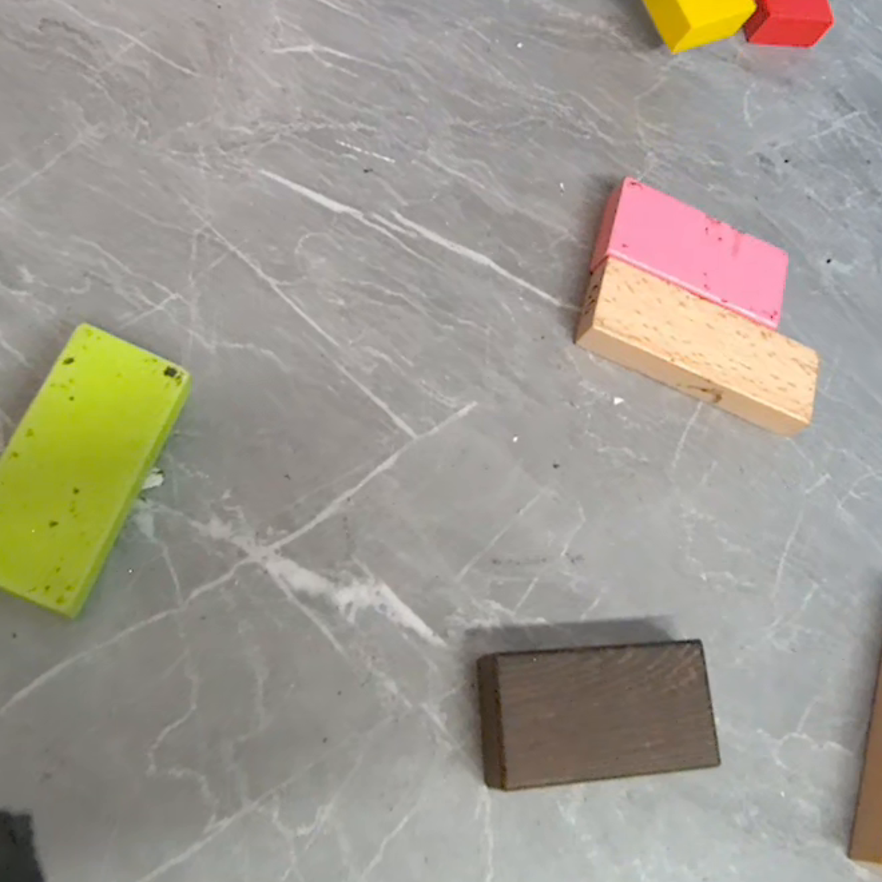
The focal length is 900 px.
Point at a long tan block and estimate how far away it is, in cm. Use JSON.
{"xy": [650, 322], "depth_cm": 27.3}
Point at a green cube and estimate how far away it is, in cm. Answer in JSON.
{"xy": [43, 523], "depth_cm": 20.7}
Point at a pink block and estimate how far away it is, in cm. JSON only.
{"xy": [658, 234], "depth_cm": 28.5}
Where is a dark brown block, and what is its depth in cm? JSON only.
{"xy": [587, 712], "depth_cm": 22.7}
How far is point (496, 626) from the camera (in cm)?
24.3
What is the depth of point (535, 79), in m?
0.311
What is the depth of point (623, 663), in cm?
23.3
